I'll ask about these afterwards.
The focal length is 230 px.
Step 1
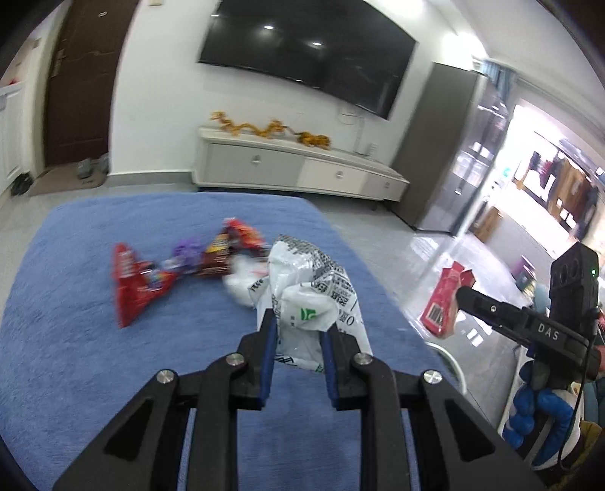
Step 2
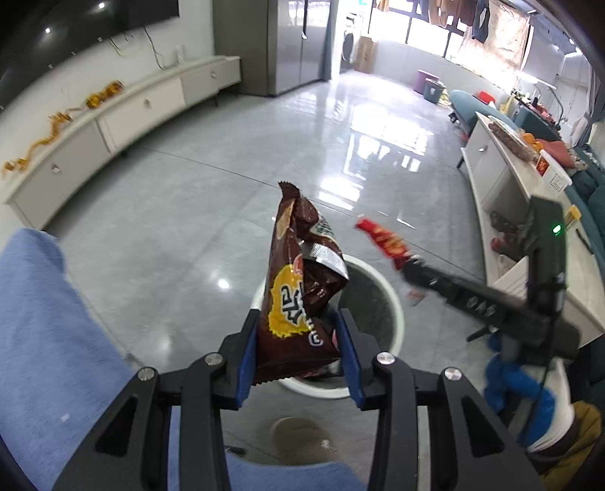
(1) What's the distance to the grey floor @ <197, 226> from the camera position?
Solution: 0.780 m.
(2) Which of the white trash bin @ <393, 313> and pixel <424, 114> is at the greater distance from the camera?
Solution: Pixel <424, 114>.
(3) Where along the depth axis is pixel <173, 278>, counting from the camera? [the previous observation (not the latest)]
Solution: 0.242 m.
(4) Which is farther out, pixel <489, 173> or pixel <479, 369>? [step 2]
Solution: Pixel <489, 173>.
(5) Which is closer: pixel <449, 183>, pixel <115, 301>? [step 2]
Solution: Pixel <115, 301>.
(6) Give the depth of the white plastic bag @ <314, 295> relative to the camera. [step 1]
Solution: 0.117 m.
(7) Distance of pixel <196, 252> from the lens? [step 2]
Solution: 0.720 m.
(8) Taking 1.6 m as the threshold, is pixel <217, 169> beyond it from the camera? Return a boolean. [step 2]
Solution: False
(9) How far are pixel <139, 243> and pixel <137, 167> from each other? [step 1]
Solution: 1.329 m.
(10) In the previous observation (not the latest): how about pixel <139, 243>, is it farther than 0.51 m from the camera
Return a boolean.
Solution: False
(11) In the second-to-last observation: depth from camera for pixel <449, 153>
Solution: 1.586 m.
